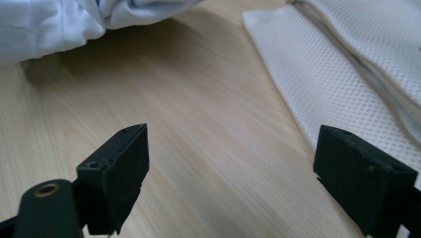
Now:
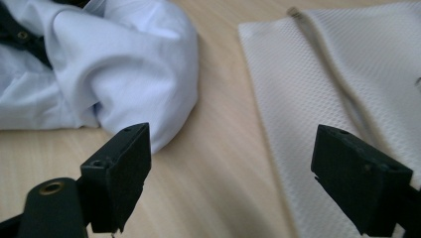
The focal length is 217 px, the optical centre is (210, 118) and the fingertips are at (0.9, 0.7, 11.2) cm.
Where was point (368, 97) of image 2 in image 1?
[383, 59]
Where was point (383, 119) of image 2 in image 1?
[402, 75]
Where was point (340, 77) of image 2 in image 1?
[350, 47]
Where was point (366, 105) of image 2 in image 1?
[382, 66]
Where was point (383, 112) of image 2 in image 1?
[401, 69]
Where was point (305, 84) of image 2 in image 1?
[316, 58]
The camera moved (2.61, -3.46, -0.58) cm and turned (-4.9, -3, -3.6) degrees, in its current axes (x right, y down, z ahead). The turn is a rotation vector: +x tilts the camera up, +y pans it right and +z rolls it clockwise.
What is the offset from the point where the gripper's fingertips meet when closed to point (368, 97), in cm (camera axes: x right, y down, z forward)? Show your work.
Match in image 1: (383, 59)
Lens distortion: small
Without the rotation = (383, 59) rotated by (4.9, 3, 3.6) degrees = (412, 48)
Shift in y = 48 - 97 = -49 px
Pixels from centre = 48 - 118 = -70 px
Depth = (focal length * move down - pixels from centre * move ahead) / shift = (217 * (-3.46) - (-70) * (-0.58)) / (-49) = (-750.82 - 40.6) / (-49) = -791.42 / (-49) = 16.2 cm
Right of the camera: about 12.0 cm
Down from the camera: about -1.6 cm
From the fingertips = (right, down, depth) - fingertips = (12.0, -1.6, 16.2) - (0.9, 0.7, 11.2) = (11.1, -2.3, 5.0) cm
Between the fingers? no
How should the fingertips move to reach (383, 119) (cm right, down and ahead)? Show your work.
Match in image 1: (402, 75)
Lens distortion: small
Without the rotation = (402, 75) rotated by (4.9, 3, 3.6) degrees = (430, 66)
Shift in y = 66 - 119 = -53 px
Pixels from centre = 66 - 118 = -52 px
Depth = (focal length * move down - pixels from centre * move ahead) / shift = (217 * (-3.46) - (-52) * (-0.58)) / (-53) = (-750.82 - 30.16) / (-53) = -780.98 / (-53) = 14.7 cm
Right of the camera: about 11.9 cm
Down from the camera: about 0.0 cm
From the fingertips = (right, down, depth) - fingertips = (11.9, 0.0, 14.7) - (0.9, 0.7, 11.2) = (11.0, -0.7, 3.5) cm
Between the fingers? no
